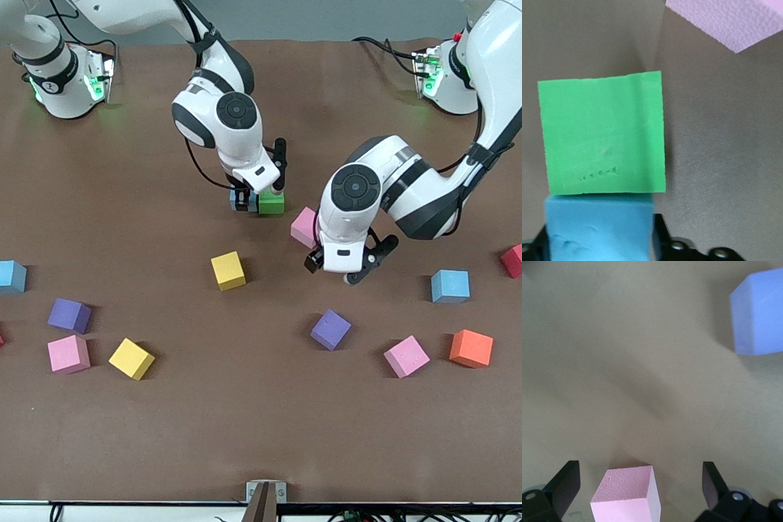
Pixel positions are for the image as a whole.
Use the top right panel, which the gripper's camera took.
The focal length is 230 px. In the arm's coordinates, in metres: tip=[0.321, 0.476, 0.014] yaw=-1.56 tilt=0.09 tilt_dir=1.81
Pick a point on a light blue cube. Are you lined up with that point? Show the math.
Light blue cube: at (599, 236)
Where the gripper would land: (606, 223)
Offset right in the image ≈ 0.003 m
Offset up in the image ≈ 0.016 m, after correcting for the viewing angle (in raw pixels, the point is below the landing spot)
Image right, in the arm's axes = (cos(yaw), sin(yaw)) = (cos(-1.56), sin(-1.56)) = (0.011, -1.000)
Image up, in the arm's axes = (-sin(yaw), cos(yaw)) = (1.000, 0.011)
Move = offset right × image right + offset up × image up = 0.003 × (0.011, -1.000) + 0.016 × (1.000, 0.011) = (0.016, -0.003) m
Goal = tip + move = (0.321, 0.476) + (0.016, -0.003) = (0.337, 0.473) m
Distance to move = √(0.016² + (-0.003)²) = 0.016 m
Lined up (within 0.02 m)? 0.016 < 0.02, so yes
